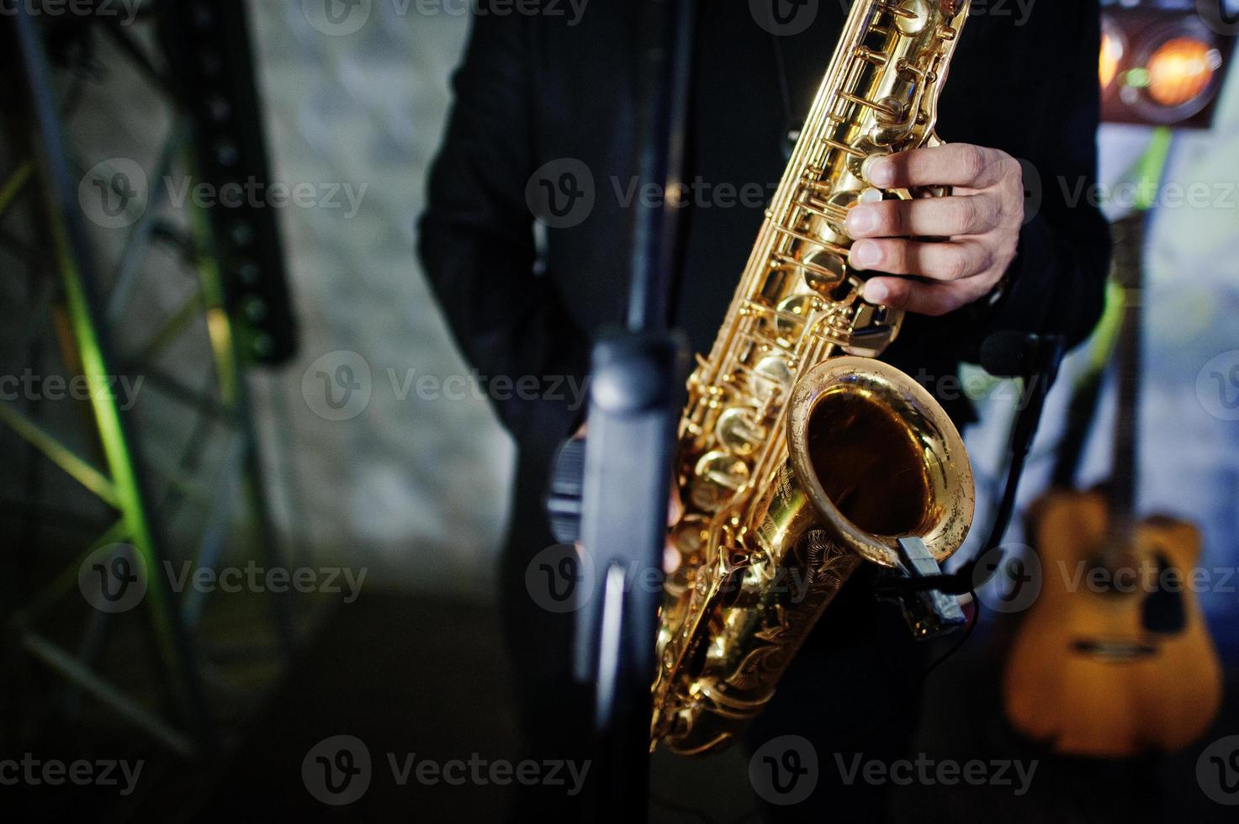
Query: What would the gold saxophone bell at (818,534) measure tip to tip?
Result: Around 0.363 meters
